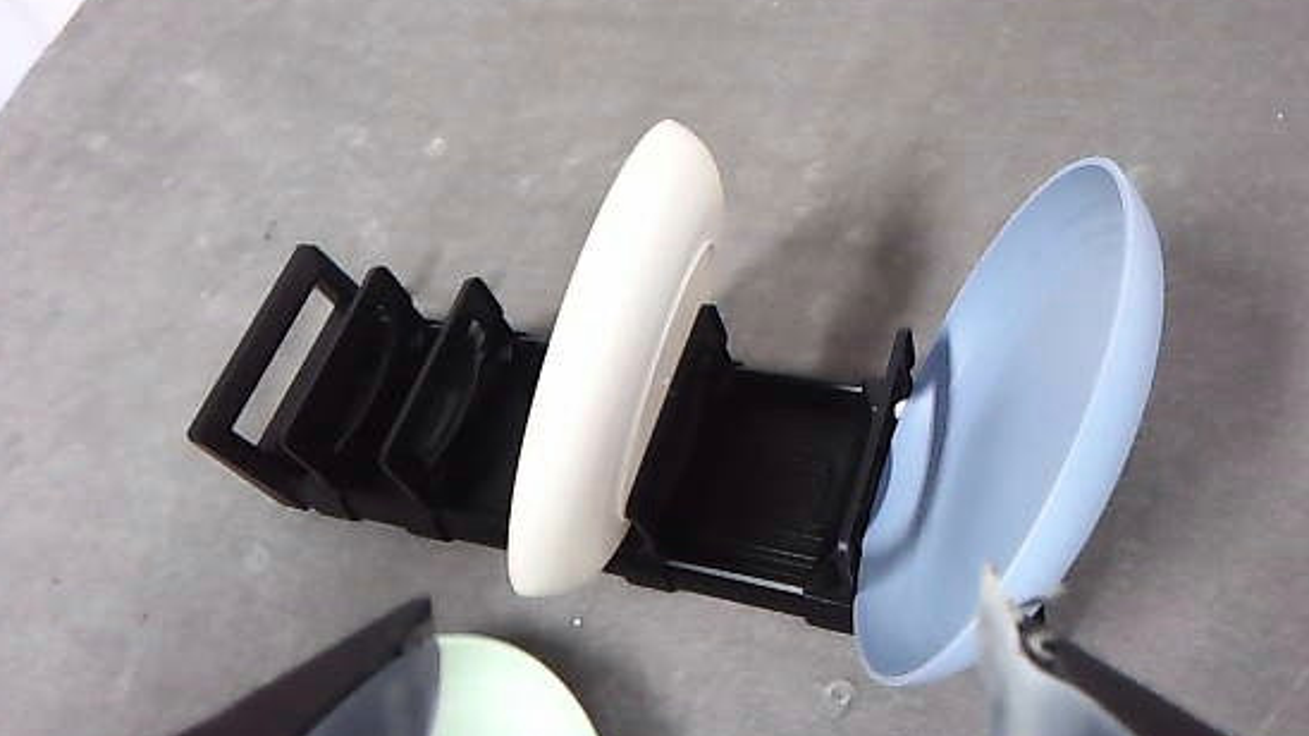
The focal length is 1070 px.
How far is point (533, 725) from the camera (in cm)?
46.8
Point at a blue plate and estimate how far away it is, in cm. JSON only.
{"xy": [1018, 424], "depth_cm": 39.4}
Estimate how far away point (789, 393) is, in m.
0.51
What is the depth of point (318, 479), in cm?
54.2
